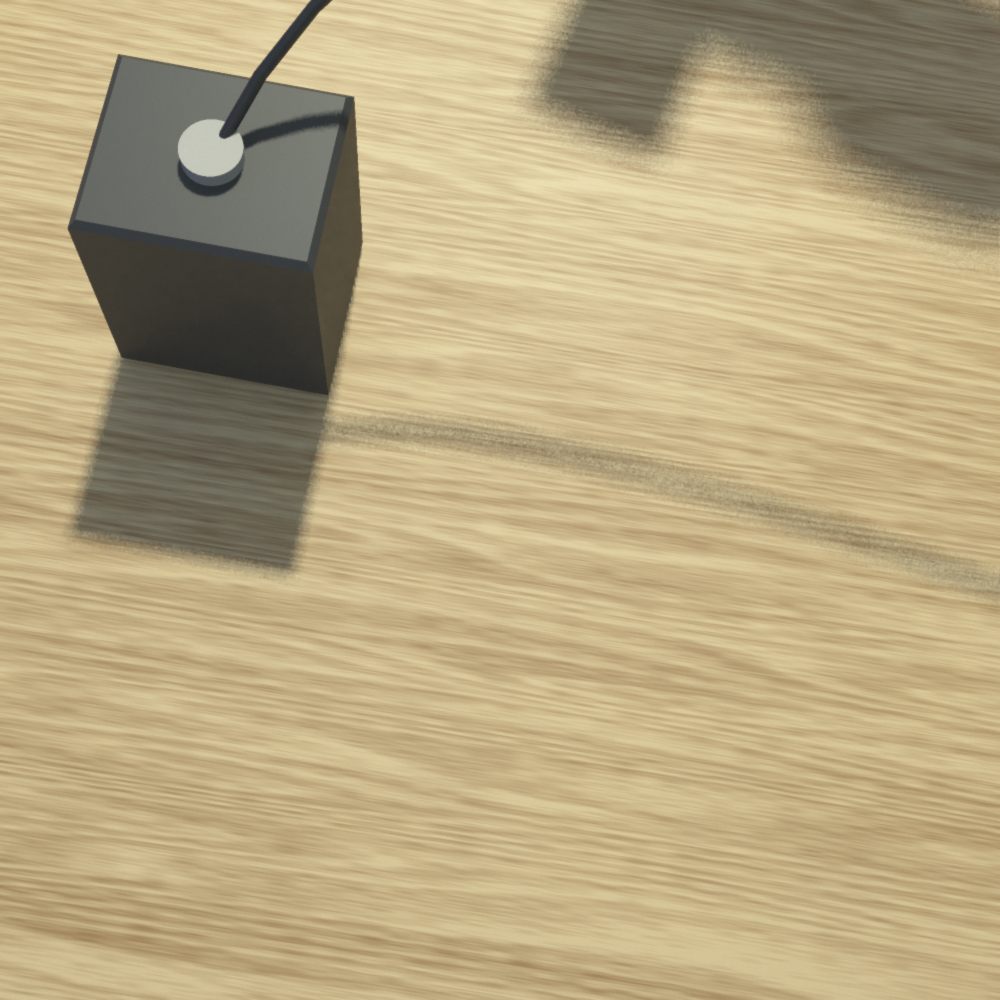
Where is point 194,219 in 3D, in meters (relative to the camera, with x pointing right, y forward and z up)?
(-0.081, 0.433, 0.074)

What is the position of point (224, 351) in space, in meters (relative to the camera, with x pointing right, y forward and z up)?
(-0.083, 0.494, 0.045)

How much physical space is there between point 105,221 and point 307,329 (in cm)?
6.6

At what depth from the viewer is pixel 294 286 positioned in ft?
1.449

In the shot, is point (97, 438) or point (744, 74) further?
point (744, 74)

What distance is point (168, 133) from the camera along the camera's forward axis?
1.444 feet

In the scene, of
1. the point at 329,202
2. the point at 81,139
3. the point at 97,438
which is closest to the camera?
the point at 329,202

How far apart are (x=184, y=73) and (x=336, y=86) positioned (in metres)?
0.111

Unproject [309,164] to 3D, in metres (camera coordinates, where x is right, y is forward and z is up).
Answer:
(-0.051, 0.440, 0.090)

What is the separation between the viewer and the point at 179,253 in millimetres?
435

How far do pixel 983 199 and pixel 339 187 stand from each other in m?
0.230

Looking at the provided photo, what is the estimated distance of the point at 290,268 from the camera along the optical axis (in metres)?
0.432

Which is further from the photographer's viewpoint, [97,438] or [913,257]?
[913,257]

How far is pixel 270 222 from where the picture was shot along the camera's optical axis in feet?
1.422

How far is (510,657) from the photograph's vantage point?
49.2cm

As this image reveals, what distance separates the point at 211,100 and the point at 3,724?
0.622 ft

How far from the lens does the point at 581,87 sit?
1.823 ft

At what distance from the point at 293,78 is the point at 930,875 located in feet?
1.074

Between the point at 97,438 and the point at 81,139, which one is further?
the point at 81,139

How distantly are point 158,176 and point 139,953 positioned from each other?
0.707 feet

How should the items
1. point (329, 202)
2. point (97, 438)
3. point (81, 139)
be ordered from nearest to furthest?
point (329, 202) < point (97, 438) < point (81, 139)

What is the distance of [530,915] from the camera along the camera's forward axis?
0.468 meters

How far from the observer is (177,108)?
0.443 metres
